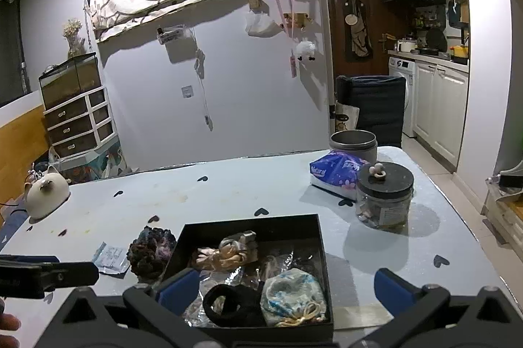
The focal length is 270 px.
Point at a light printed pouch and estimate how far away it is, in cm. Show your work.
Location: (291, 295)
Edges: (259, 303), (322, 292)
Apparent size = sqrt((322 - 259)**2 + (303 - 292)**2) = 64 px
Actual size ~ 6.8 cm
Depth = focal length * actual size / apparent size = 270 * 6.8 / 64 = 28.7 cm
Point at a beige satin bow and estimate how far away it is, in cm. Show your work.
Location: (224, 255)
Edges: (220, 242), (233, 271)
Apparent size = sqrt((233 - 220)**2 + (271 - 242)**2) = 32 px
Actual size ~ 4.4 cm
Depth = focal length * actual size / apparent size = 270 * 4.4 / 32 = 37.1 cm
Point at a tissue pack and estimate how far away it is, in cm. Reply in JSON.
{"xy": [336, 169], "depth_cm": 51.5}
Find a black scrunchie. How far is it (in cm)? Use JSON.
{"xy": [228, 304], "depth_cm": 28.5}
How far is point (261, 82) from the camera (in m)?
1.164
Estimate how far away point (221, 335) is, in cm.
23.7
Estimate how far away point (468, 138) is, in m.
1.588
